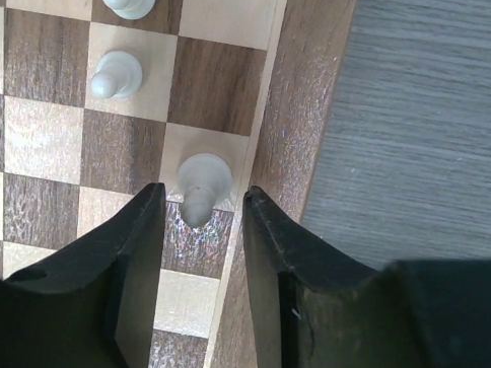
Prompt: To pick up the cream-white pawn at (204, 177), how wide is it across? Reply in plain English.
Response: The estimated width of the cream-white pawn at (204, 177) is 0.7 in.

